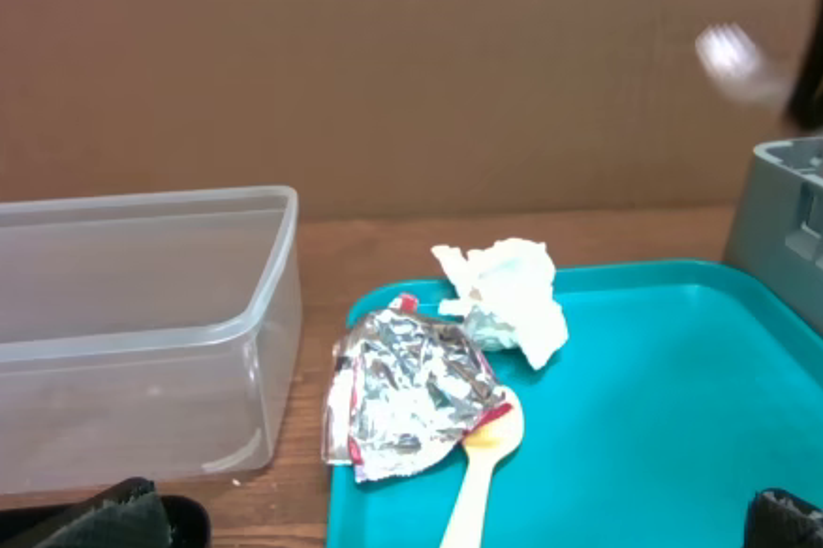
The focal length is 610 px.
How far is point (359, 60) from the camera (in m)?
0.55
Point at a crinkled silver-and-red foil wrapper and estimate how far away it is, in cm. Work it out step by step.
Position in the image: (414, 389)
Edge pixels: (324, 446), (468, 338)
Span in pixels = sqrt((468 - 324)^2 + (446 - 338)^2) = 180 px
Physical span: about 9.3 cm
Distance = focal length * physical span / span in pixels = 610 * 9.3 / 180 = 31.5 cm
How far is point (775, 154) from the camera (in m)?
0.45
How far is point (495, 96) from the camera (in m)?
0.56
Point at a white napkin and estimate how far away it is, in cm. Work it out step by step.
Position in the image: (502, 278)
Edge pixels: (442, 313), (552, 299)
Span in pixels = sqrt((552 - 442)^2 + (313 - 299)^2) = 111 px
Physical span: about 7.3 cm
Distance = focal length * physical span / span in pixels = 610 * 7.3 / 111 = 40.1 cm
